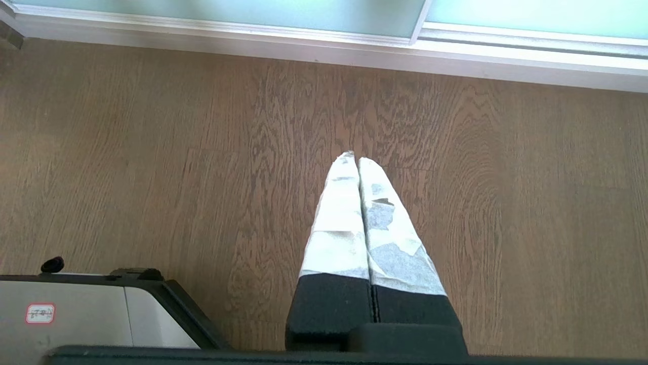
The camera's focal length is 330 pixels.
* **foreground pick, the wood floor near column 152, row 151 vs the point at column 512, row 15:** The point at column 512, row 15.
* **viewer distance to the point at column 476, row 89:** 68.6 centimetres.
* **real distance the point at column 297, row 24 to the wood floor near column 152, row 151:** 38.5 centimetres.
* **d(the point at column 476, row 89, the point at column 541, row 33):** 14.7 centimetres.
